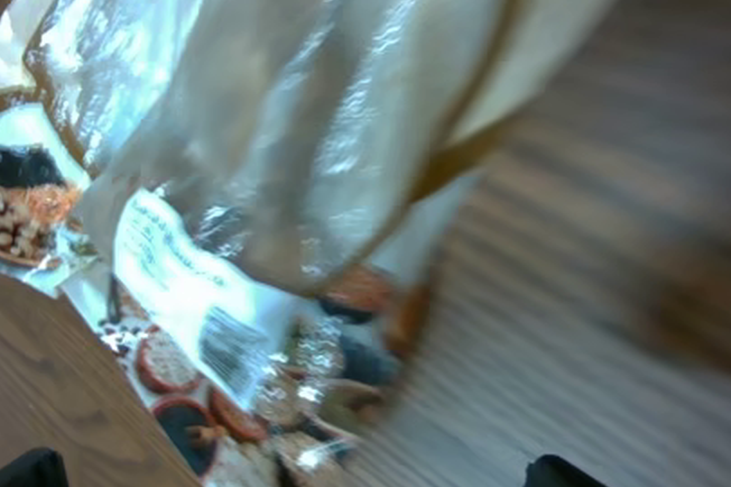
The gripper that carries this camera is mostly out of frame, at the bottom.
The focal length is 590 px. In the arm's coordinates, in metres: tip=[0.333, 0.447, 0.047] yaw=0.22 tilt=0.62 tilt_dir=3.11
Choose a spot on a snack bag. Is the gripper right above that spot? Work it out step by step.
Snack bag: pixel (275, 89)
Spot straight below the gripper: (442, 361)
Gap right in the image: about -0.029 m
Gap up in the image: about 0.062 m
Image right, in the arm's axes = (cos(yaw), sin(yaw)) = (cos(0.22), sin(0.22)) = (0.976, 0.218)
Image up, in the arm's axes = (-sin(yaw), cos(yaw)) = (-0.218, 0.976)
Move = gap right * image right + gap up * image up = -0.029 * (0.976, 0.218) + 0.062 * (-0.218, 0.976) = (-0.042, 0.054) m
Goal = tip + move = (0.333, 0.447) + (-0.042, 0.054) = (0.291, 0.501) m
Length of the move = sqrt((-0.042)^2 + 0.054^2) = 0.068 m
Lined up (within 0.02 m)? 0.068 >= 0.02, so no
